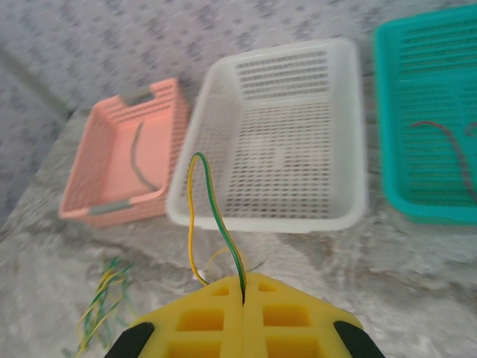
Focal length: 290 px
**Question:** Estimate the white basket at <277, 122>'s real width, not how big it looks in the image. I need it in m. Round it. Leave out the unit.
**Answer:** 0.27

**Question:** distance from camera to the teal basket at <426, 52>? I need it in m. Round it. Leave out the unit.
**Answer:** 0.49

**Question:** For the white basket at <277, 122> and the pink basket at <135, 132>, whose distance to the camera is larger?
**Answer:** pink basket

